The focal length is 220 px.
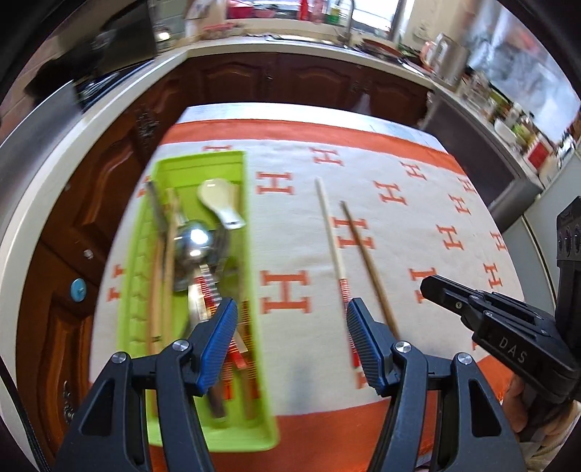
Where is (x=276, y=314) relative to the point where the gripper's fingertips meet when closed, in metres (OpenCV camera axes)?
(-0.012, 0.030, 0.071)

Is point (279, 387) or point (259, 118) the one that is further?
point (259, 118)

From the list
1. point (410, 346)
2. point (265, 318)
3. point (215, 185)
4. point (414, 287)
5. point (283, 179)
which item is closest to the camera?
point (410, 346)

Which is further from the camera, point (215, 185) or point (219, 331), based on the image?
point (215, 185)

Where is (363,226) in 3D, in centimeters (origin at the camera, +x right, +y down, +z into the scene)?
(9.3, -2.5, 26.9)

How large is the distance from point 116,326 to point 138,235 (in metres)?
0.100

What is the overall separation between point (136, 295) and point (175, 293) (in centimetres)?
4.2

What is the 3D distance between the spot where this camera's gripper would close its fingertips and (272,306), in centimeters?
8.0

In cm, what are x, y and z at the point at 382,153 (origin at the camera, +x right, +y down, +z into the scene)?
(17.7, -17.7, 37.1)

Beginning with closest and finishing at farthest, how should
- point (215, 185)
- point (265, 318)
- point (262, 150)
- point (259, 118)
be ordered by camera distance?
1. point (265, 318)
2. point (215, 185)
3. point (262, 150)
4. point (259, 118)

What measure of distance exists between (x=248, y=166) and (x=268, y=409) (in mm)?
292

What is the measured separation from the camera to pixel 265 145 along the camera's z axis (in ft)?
1.101

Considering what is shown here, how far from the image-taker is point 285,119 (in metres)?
0.397

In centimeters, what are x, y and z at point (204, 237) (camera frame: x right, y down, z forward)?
(-8.5, -0.8, 21.1)

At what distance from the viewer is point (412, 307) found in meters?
0.218

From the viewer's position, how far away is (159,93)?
46.1 centimetres

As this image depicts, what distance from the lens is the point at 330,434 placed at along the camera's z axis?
0.474 feet

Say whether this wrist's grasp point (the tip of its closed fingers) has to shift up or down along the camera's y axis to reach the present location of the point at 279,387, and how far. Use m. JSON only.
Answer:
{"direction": "down", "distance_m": 0.088}

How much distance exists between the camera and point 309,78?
71.4cm

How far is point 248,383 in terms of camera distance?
6.36 inches

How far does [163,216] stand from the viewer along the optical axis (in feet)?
0.695

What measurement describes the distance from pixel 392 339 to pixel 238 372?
0.140 m

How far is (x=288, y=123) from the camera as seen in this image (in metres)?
0.382

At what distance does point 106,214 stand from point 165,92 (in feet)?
1.507

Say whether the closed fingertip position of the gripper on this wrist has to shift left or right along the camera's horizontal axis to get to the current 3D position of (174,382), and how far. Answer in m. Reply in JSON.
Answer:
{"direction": "left", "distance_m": 0.037}

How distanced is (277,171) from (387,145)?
0.255m

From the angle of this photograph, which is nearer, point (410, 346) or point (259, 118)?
point (410, 346)
